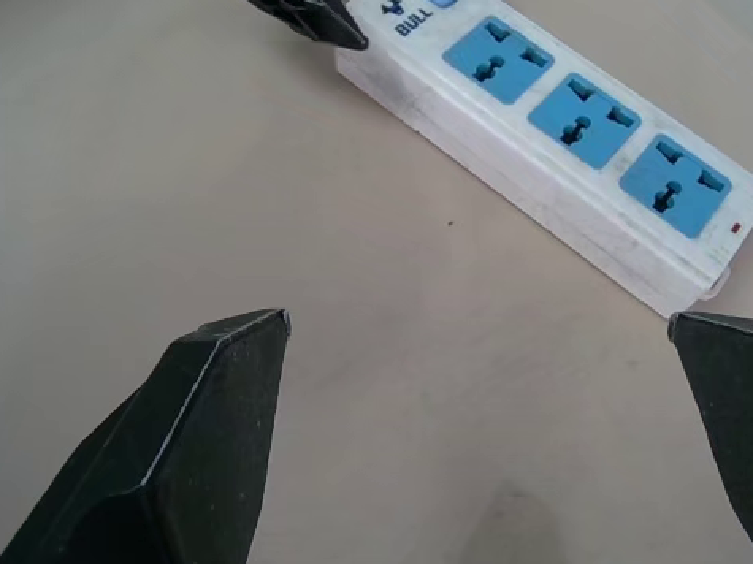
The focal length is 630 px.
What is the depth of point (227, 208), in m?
0.231
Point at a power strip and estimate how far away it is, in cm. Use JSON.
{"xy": [634, 190], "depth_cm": 22.4}
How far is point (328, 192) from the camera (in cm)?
24.1
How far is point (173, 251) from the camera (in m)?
0.220
